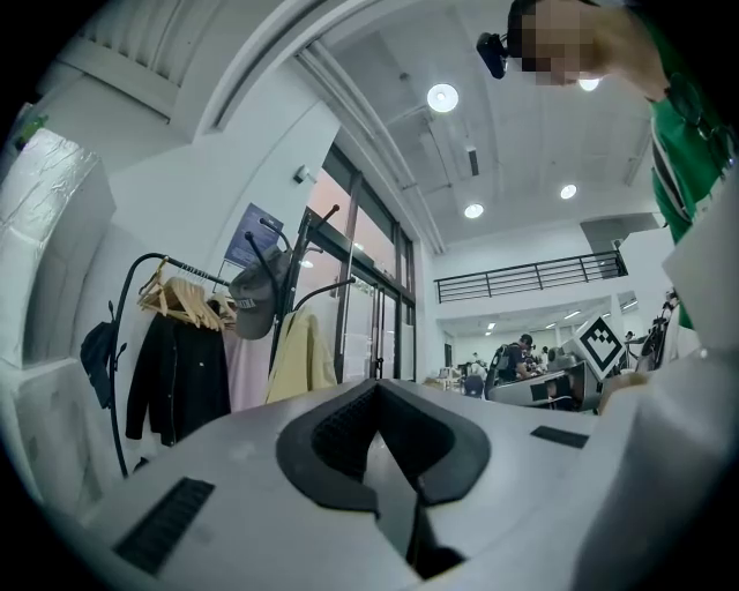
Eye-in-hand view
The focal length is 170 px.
### Which is closest to the camera between the point at (x=345, y=304) and the point at (x=353, y=214)?
point at (x=345, y=304)

### Quick one: depth of the point at (x=437, y=299), in m? Digits only.
5.19

### What's the distance from my viewpoint to the point at (x=492, y=284), in m? Digits only.
4.45

### the point at (x=304, y=292) vs the point at (x=506, y=301), which is further away
point at (x=506, y=301)

### Please report the distance between the lens and the point at (x=230, y=176). Answer in m. Digits only.
0.85

### Between the point at (x=506, y=301) and the point at (x=345, y=304), what's the distance, in m? Digits only.
4.45

